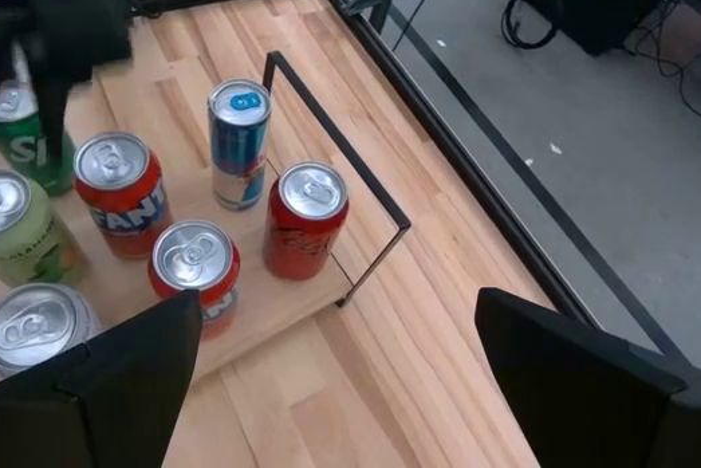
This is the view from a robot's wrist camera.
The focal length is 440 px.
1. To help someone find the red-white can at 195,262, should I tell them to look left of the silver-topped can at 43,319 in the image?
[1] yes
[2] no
[2] no
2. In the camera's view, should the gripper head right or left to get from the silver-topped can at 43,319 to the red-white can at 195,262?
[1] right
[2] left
[1] right
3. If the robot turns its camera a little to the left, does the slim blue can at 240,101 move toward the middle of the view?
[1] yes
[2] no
[1] yes
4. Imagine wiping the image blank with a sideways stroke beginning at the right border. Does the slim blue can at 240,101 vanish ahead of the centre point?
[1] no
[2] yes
[1] no
